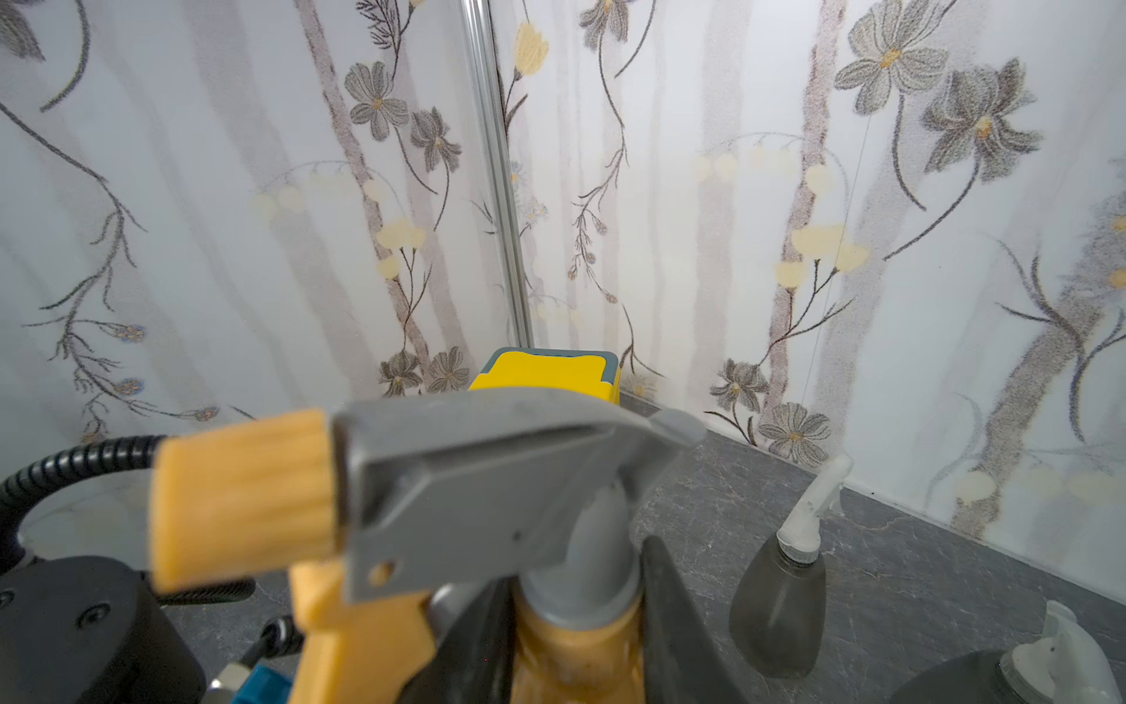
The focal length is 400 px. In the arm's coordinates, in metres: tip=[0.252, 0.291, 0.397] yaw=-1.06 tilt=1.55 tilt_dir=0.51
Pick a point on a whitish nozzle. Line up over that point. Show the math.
Whitish nozzle: pixel (799, 534)
Going straight down, the gripper lands at: (573, 568)
Offset right in the image ≈ 0.171 m
Offset up in the image ≈ 0.167 m
Image right, in the arm's axes = (cos(yaw), sin(yaw)) = (cos(-1.06), sin(-1.06)) = (0.489, -0.872)
Image up, in the arm's axes = (-sin(yaw), cos(yaw)) = (0.872, 0.489)
Move = offset right × image right + offset up × image up = 0.171 × (0.489, -0.872) + 0.167 × (0.872, 0.489) = (0.229, -0.067) m
Target = tip + move = (0.252, 0.291) + (0.229, -0.067) = (0.481, 0.224) m
Length of the move = √(0.229² + (-0.067)²) = 0.239 m
Lined up already (within 0.02 m)? 0.239 ≥ 0.02, so no
